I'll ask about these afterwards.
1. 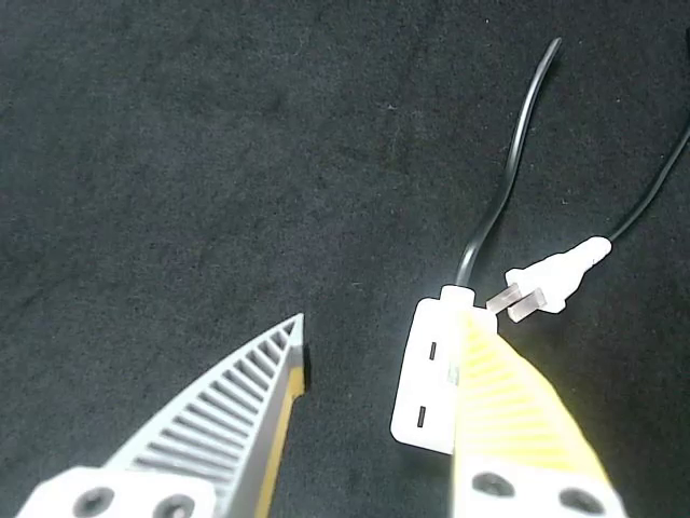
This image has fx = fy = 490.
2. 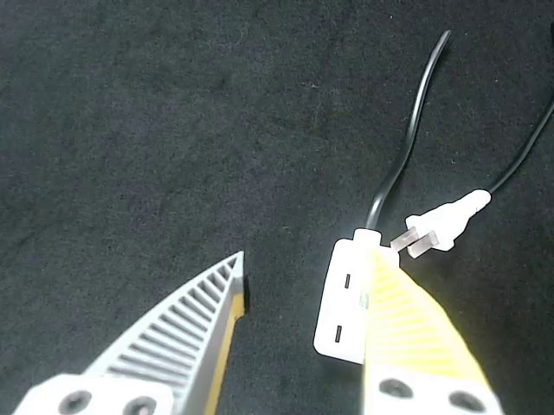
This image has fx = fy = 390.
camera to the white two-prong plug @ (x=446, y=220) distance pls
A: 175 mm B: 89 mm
A
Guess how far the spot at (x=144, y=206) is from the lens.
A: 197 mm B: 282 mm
A
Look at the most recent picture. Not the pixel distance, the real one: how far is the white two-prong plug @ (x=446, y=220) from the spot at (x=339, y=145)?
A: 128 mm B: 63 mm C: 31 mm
B
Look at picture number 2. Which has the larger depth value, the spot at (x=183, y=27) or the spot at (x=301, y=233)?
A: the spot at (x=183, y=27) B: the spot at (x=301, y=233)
A
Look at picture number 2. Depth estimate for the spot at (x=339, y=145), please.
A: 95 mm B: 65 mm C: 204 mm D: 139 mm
C
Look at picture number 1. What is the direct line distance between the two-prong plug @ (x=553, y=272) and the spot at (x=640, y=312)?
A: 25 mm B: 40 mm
B
